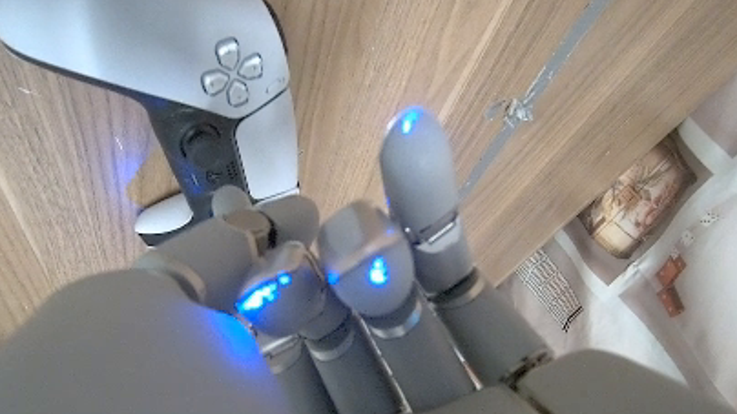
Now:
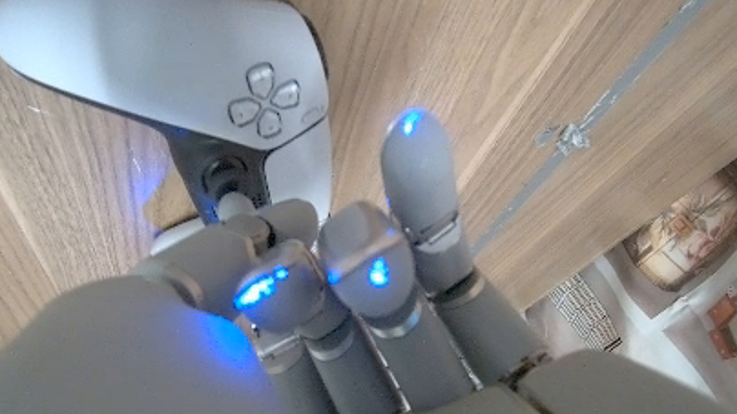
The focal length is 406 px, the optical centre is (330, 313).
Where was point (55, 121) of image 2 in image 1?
[44, 101]
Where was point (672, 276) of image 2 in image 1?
[623, 244]
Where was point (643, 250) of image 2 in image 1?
[596, 222]
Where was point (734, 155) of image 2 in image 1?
[669, 128]
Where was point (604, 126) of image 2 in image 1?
[546, 101]
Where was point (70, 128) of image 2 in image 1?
[57, 108]
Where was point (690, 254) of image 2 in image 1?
[638, 222]
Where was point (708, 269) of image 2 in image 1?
[654, 234]
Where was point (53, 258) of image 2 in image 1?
[42, 238]
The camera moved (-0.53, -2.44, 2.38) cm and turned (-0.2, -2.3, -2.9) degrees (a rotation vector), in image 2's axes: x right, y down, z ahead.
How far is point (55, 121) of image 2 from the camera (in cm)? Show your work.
In image 1: (44, 101)
Lens distortion: small, but non-square pixels can throw off triangulation
Estimated depth: about 17.7 cm
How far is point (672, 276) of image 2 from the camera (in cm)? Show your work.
In image 1: (623, 244)
Lens distortion: small
Without the rotation = (623, 244) rotated by (0.2, 2.3, 2.9) degrees = (652, 256)
Disparity in x = 652 - 672 = -20 px
Pixels from centre = 652 - 330 = 322 px
Depth = (focal length * move right - pixels from centre * move ahead) / disparity = (406 * (-0.53) - 322 * 2.38) / (-20) = (-215.18 - 766.36) / (-20) = -981.54 / (-20) = 49.1 cm
